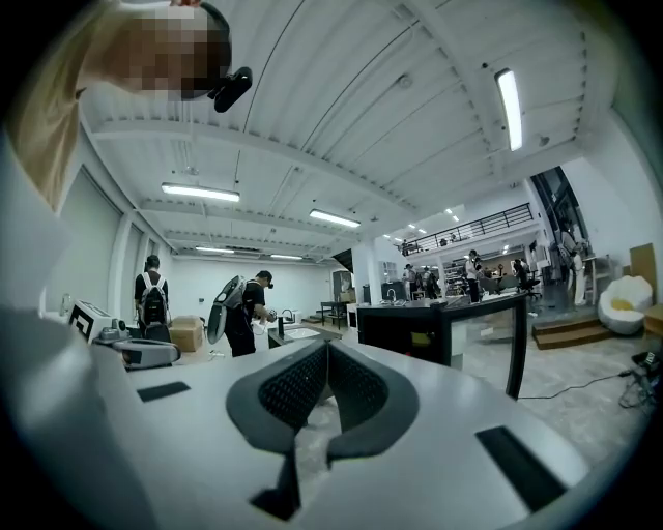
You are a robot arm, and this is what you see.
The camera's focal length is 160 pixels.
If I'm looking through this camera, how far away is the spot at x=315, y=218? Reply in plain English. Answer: Along the camera's viewing axis, the spot at x=315, y=218 is 12.3 feet out.
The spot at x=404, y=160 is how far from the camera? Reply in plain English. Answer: The distance between the lens and the spot at x=404, y=160 is 6.6 feet.
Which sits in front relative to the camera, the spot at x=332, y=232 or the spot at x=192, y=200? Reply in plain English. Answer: Looking at the spot at x=332, y=232 and the spot at x=192, y=200, the camera sits closer to the spot at x=192, y=200.
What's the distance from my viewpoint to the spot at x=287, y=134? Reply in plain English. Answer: The estimated depth of the spot at x=287, y=134 from the camera is 5.0 feet.
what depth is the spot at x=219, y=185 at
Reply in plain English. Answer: From where the picture was taken, the spot at x=219, y=185 is about 7.1 feet away.
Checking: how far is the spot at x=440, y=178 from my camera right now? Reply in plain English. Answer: The range from the camera to the spot at x=440, y=178 is 7.6 feet.
